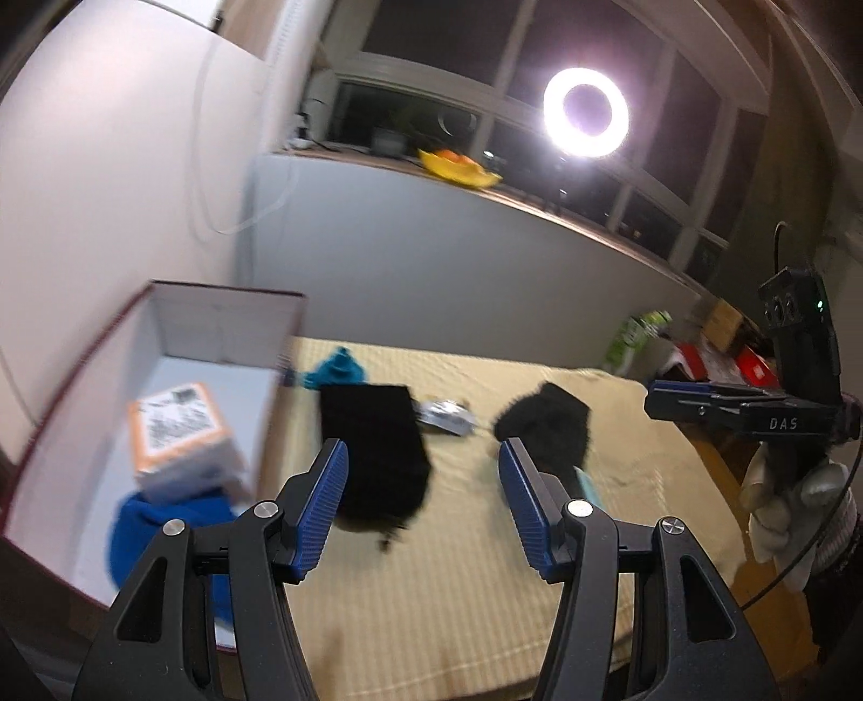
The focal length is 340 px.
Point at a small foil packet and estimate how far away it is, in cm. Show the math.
Location: (445, 416)
Edges: (415, 408), (476, 424)
Size in pixels = √((476 − 415)² + (424 − 408)²) = 63 px
True size ≈ 6.7 cm
Distance = focal length × true size / size in pixels = 340 × 6.7 / 63 = 36.2 cm
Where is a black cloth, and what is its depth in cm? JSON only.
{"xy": [372, 448], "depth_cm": 28.5}
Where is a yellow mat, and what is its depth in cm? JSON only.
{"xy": [486, 567], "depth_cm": 23.2}
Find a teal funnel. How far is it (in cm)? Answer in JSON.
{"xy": [337, 370], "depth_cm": 34.2}
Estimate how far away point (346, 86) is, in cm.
95.2
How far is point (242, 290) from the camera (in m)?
0.28
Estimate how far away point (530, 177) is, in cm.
131.7
